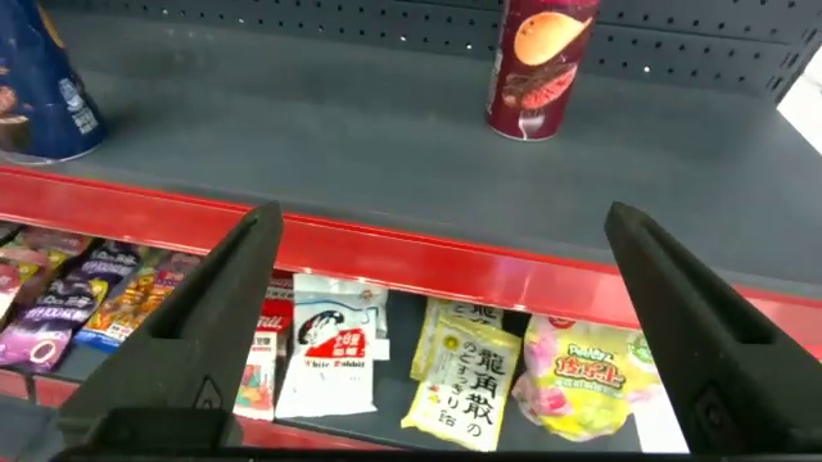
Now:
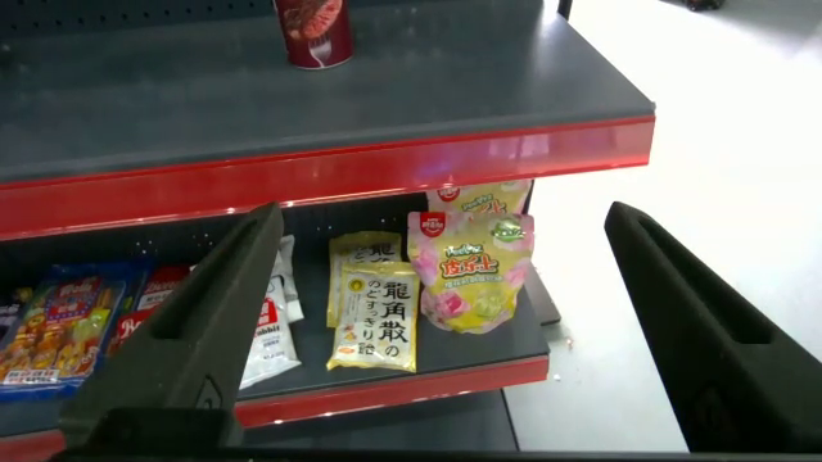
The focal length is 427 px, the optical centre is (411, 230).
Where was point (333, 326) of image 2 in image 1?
[416, 379]
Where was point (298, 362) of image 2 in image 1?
[374, 408]
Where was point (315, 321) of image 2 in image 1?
[398, 367]
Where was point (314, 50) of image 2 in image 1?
[523, 120]
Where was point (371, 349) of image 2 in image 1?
[452, 421]
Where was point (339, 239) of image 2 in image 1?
hidden
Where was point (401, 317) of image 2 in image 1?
[491, 394]
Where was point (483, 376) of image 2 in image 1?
out of view
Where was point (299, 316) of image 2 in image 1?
[385, 357]
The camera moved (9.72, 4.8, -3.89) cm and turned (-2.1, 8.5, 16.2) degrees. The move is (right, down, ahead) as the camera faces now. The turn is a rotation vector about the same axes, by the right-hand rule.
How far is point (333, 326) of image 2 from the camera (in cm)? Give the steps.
Same point in image 1: (416, 379)
Lens distortion: small
Corrected for the turn = (416, 379) rotated by (2.1, -8.5, -16.2) degrees = (392, 364)
Disparity in x = 392 - 333 = 59 px
Pixels from centre = 392 - 411 = -19 px
Depth = (focal length * move right - pixels from centre * move ahead) / disparity = (427 * 9.72 - (-19) * (-3.89)) / 59 = (4150.44 - 73.91) / 59 = 4076.53 / 59 = 69.1 cm
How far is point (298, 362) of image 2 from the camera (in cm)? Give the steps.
Same point in image 1: (374, 408)
Lens distortion: small
Corrected for the turn = (374, 408) rotated by (2.1, -8.5, -16.2) degrees = (360, 405)
Disparity in x = 360 - 298 = 62 px
Pixels from centre = 360 - 411 = -51 px
Depth = (focal length * move right - pixels from centre * move ahead) / disparity = (427 * 9.72 - (-51) * (-3.89)) / 62 = (4150.44 - 198.39) / 62 = 3952.05 / 62 = 63.7 cm
